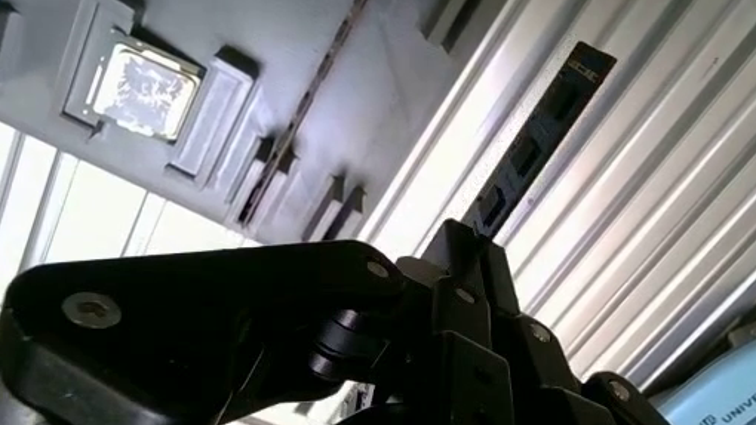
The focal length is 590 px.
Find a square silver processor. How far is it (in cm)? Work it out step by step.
Pixel: (144, 91)
Endpoints: (126, 129), (161, 52)
Span in pixels = sqrt((161 - 126)^2 + (129 - 52)^2) = 85 px
Actual span: about 3.5 cm
Depth = focal length * actual span / span in pixels = 590 * 3.5 / 85 = 24.3 cm
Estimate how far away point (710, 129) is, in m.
0.28
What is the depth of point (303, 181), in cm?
26.8
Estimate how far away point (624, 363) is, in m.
0.35
